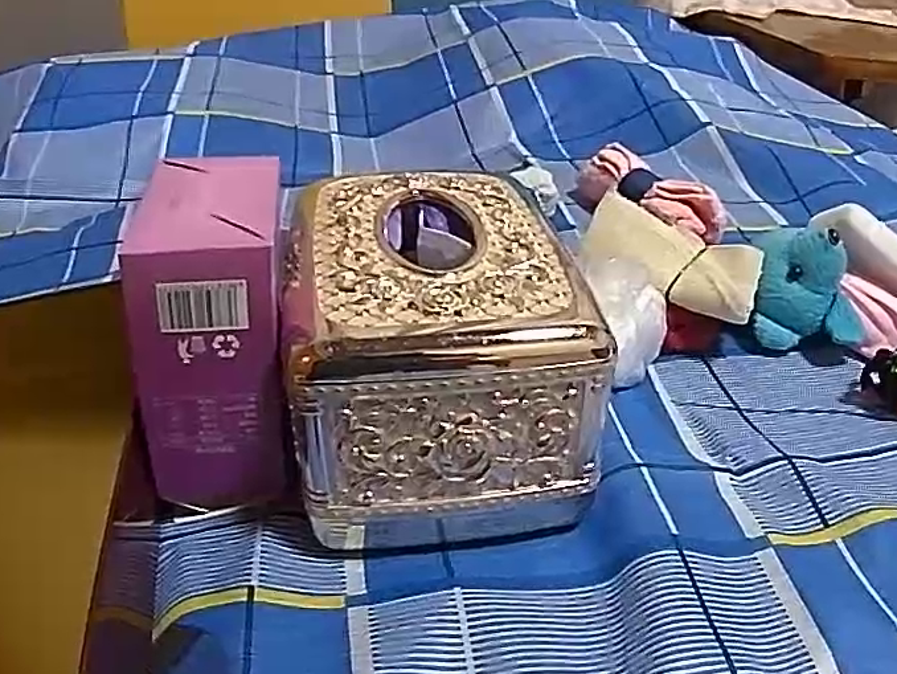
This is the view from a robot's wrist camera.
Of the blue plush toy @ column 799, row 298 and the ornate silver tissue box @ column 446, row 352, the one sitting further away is the blue plush toy.
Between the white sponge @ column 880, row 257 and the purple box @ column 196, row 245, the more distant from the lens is the white sponge.
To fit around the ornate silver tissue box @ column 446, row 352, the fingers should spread 117 mm.
